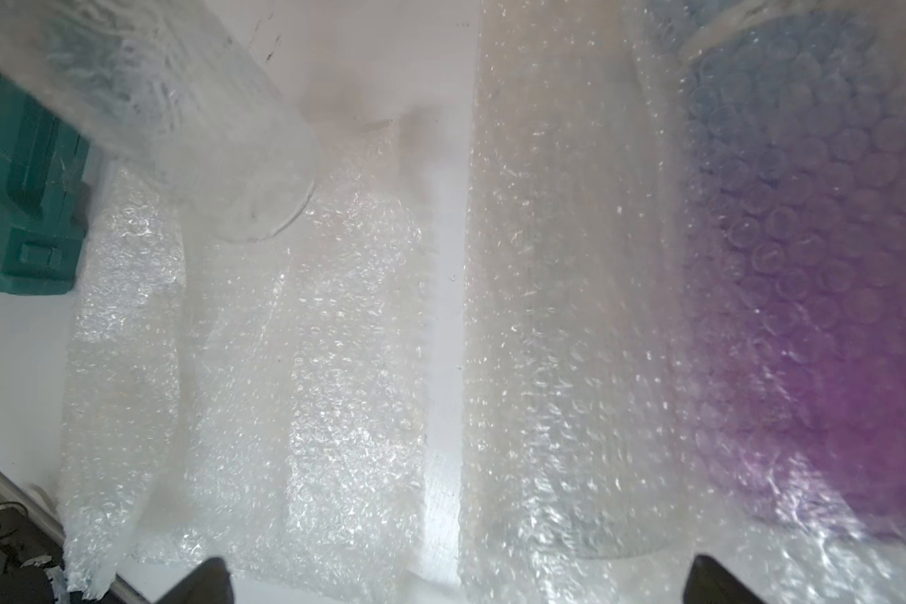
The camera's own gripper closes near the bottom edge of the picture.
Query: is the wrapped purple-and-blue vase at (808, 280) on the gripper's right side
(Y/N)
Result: Y
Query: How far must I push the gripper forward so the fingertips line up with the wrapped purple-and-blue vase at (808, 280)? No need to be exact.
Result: 8 centimetres
